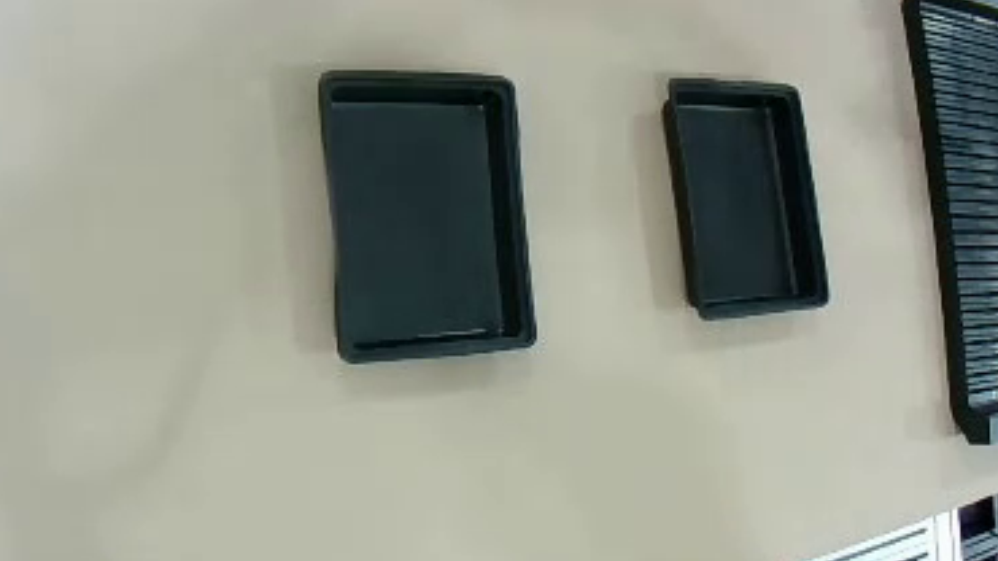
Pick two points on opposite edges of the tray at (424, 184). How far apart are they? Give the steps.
True span ≈ 13.0 cm
Edge pixels: (333, 218), (521, 203)
Apparent span = √((521 - 333)² + (218 - 203)²) = 189 px
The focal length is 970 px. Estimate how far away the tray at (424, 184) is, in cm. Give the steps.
Depth = focal length × true span / apparent span = 970 × 13.0 / 189 = 66.7 cm
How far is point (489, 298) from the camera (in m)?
0.676
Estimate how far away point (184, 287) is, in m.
0.577
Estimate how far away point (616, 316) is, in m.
0.725
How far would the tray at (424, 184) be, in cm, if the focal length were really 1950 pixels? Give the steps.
Depth = focal length × true span / apparent span = 1950 × 13.0 / 189 = 134.1 cm
